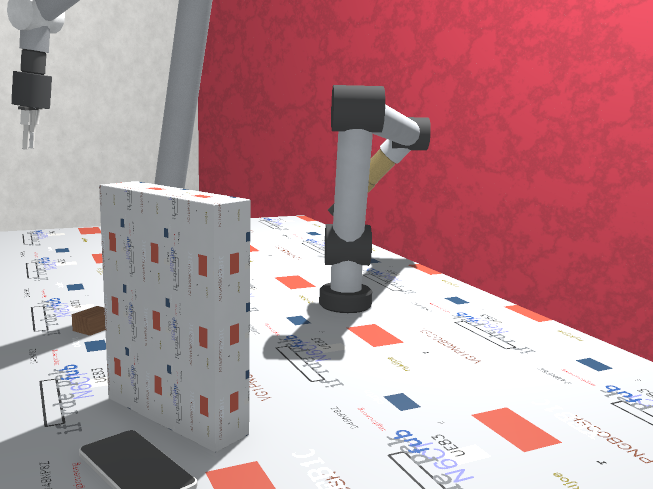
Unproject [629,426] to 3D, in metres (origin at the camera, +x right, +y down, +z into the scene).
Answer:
(0.381, 0.229, 0.834)

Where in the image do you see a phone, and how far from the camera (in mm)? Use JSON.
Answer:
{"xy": [137, 470], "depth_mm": 683}

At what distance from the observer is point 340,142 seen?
1128mm

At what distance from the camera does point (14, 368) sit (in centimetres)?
94.1

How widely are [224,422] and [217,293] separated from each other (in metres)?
0.154

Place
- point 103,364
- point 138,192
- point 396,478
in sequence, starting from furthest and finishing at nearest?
1. point 103,364
2. point 138,192
3. point 396,478

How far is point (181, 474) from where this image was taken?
2.228ft

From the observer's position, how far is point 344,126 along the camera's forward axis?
109.3 centimetres

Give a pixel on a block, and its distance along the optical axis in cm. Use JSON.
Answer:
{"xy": [89, 321], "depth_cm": 107.2}

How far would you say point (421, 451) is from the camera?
2.483 ft

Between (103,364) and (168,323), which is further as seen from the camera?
(103,364)

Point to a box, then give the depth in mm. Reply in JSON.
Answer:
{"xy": [178, 308], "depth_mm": 739}

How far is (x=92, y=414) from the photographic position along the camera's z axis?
0.815 m

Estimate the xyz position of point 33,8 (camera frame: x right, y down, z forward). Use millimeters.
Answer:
(-542, -437, 1203)

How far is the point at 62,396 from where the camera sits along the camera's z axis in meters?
0.860

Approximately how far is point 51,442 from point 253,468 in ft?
0.785

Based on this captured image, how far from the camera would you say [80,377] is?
919 millimetres

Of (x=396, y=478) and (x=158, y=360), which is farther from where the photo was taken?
(x=158, y=360)

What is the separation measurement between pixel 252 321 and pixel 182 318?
440mm

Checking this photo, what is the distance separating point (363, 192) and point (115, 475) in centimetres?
66.1
